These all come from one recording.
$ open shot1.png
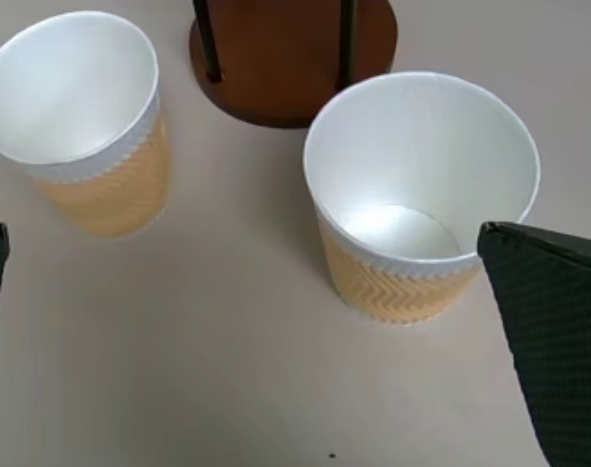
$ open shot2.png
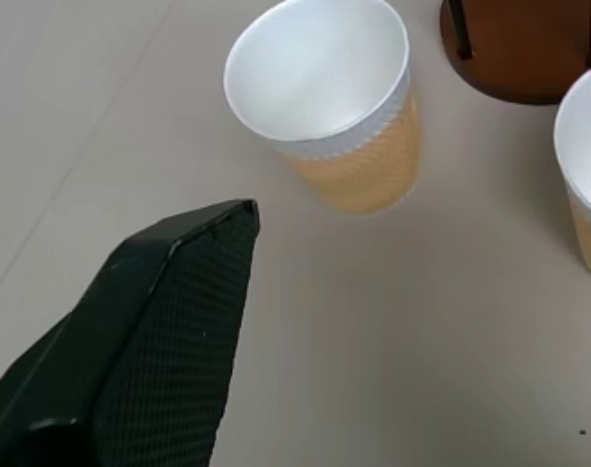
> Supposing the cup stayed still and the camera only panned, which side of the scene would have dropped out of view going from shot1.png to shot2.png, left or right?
right
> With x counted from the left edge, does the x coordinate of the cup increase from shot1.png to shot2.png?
yes
